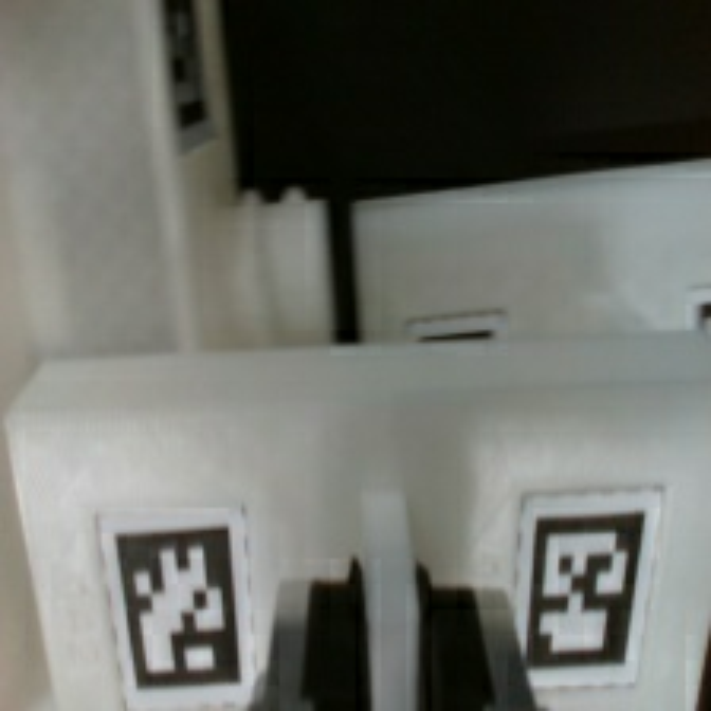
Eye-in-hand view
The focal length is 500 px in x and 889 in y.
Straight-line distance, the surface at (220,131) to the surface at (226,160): 0.5 centimetres.
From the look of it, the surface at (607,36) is 13.2 centimetres from the camera.
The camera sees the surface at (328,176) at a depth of 13.8 centimetres.
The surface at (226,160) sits 13.5 centimetres from the camera.
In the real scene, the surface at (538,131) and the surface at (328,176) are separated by 5.7 centimetres, point to point.
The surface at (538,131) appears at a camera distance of 13.6 centimetres.
